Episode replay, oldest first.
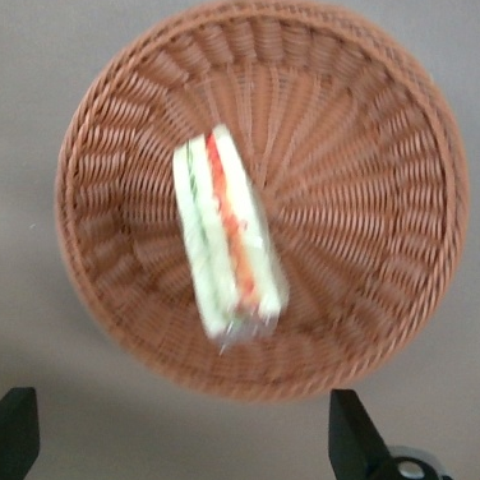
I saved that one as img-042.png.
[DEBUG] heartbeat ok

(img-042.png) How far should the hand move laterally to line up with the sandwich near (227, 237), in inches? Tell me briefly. Looks like 0.6 in to the right.
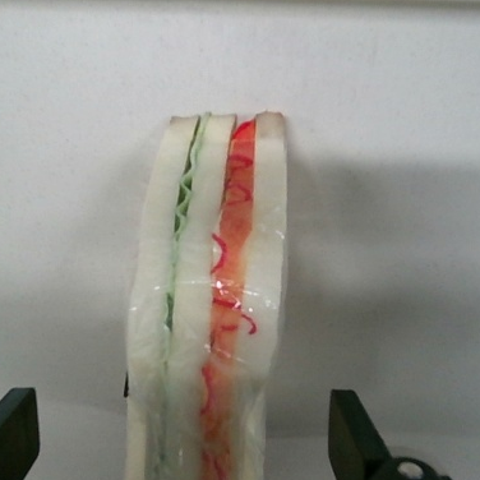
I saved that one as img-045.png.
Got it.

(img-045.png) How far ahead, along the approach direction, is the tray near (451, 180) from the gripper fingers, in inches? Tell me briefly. The tray near (451, 180): 1.9 in.
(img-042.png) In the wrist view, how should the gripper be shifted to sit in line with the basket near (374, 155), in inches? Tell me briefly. About 5.0 in to the right and 3.1 in up.
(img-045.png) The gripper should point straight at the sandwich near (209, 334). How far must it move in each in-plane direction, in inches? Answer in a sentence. That's 0.3 in to the right and 1.2 in up.
